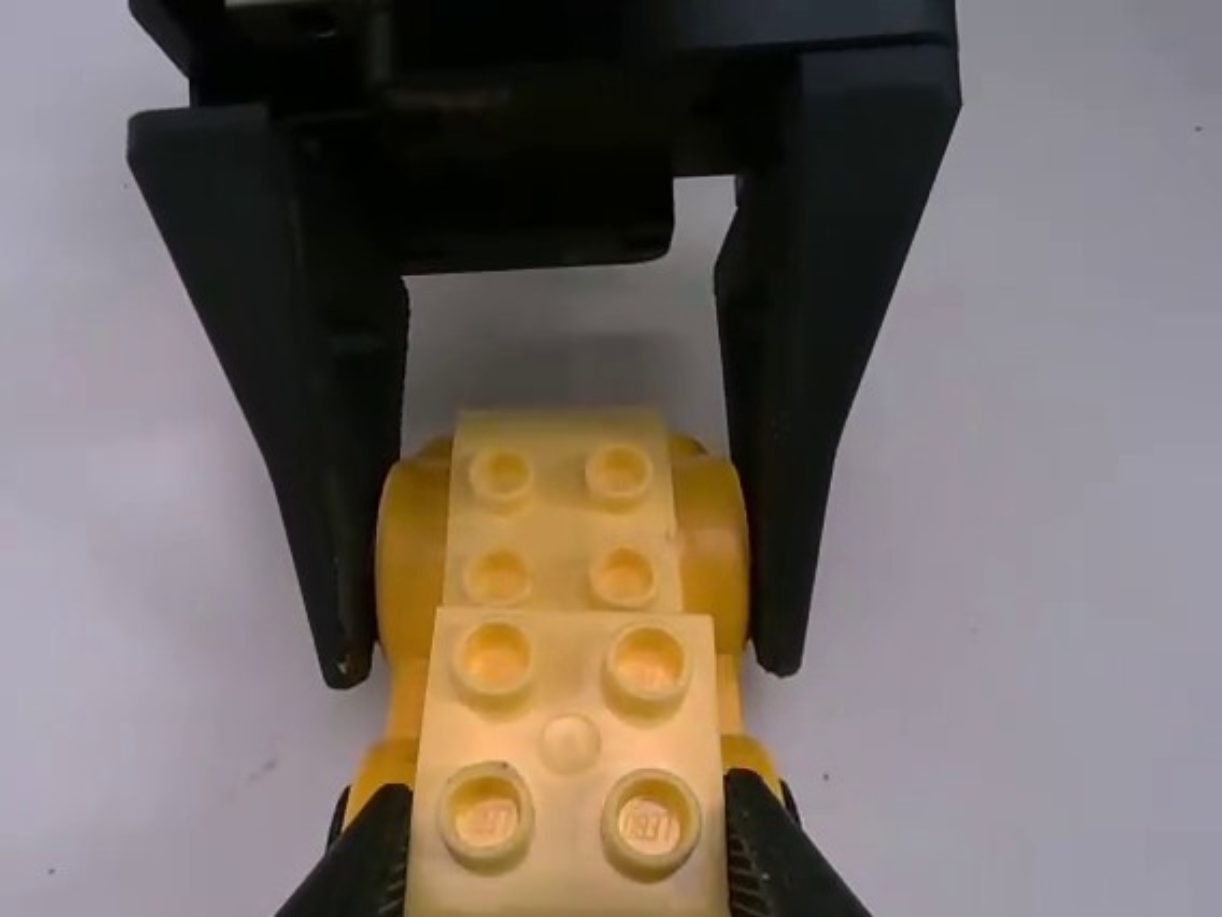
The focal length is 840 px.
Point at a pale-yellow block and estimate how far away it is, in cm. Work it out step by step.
Position in the image: (564, 898)
Endpoints: (414, 820), (721, 820)
Span in pixels = 721 − 414 = 307 px
Physical span ≈ 3.1 cm
Distance from the camera = focal length × physical span ÷ span in pixels = 840 × 3.1 ÷ 307 = 8.5 cm
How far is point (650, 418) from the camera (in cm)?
12.4
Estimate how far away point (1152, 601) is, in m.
0.15
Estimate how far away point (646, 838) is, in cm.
8.3
